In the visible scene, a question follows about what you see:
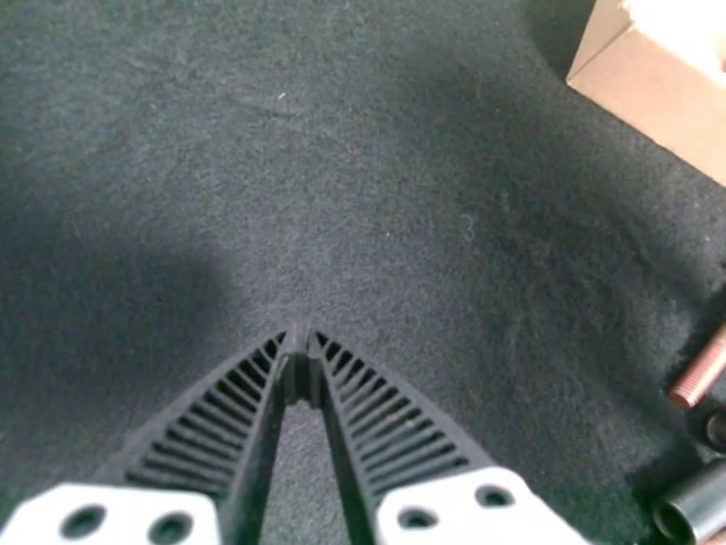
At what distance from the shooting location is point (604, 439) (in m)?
0.176

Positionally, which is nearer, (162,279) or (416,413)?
(416,413)

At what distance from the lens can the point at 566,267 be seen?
0.625 feet

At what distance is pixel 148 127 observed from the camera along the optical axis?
16.5cm

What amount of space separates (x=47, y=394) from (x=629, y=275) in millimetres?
198

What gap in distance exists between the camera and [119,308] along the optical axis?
0.149 meters

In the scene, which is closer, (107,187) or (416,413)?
(416,413)

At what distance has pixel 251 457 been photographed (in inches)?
3.49

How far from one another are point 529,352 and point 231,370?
11.2 centimetres

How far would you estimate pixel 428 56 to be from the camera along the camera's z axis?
7.86 inches

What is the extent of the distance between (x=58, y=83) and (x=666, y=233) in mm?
227

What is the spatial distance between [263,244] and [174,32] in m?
0.081

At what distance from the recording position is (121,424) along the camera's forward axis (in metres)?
0.141

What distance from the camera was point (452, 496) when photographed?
7.5 cm

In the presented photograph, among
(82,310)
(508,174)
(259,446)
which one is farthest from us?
(508,174)

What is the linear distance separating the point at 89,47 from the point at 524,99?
0.159 metres

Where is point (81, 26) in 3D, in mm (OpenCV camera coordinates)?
(-88, -78, 169)

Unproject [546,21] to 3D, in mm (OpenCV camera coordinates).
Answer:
(83, -103, 219)

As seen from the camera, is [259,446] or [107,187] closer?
[259,446]

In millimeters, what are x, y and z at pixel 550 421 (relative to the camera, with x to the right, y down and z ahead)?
(67, 52, 173)

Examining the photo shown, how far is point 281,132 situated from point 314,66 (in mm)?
30

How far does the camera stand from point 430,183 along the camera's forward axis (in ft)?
0.607

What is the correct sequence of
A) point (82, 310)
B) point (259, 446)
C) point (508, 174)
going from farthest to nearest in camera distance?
point (508, 174) → point (82, 310) → point (259, 446)
